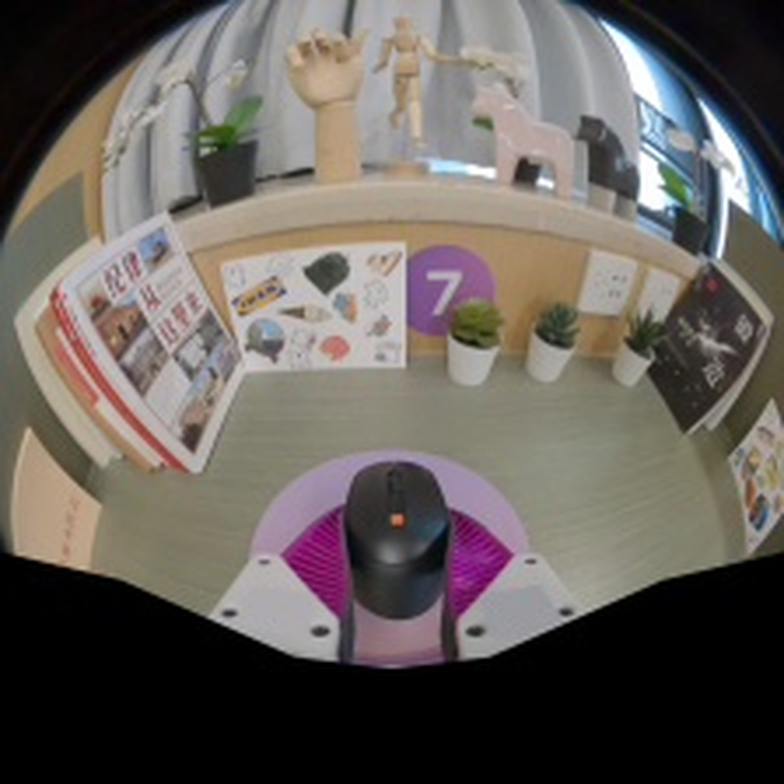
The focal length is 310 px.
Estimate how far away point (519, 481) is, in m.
0.264
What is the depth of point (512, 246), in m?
0.290
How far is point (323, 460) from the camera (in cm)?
28.7
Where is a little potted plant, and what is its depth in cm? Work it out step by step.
Position in the image: (474, 337)
Endpoints: (449, 341), (498, 341)
Span in pixels = 498 − 449 = 49 px
Real span ≈ 5.4 cm
Distance from the camera = focal length × real span ÷ span in pixels = 310 × 5.4 ÷ 49 = 34.2 cm
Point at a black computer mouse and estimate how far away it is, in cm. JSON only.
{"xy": [397, 516], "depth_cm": 11.9}
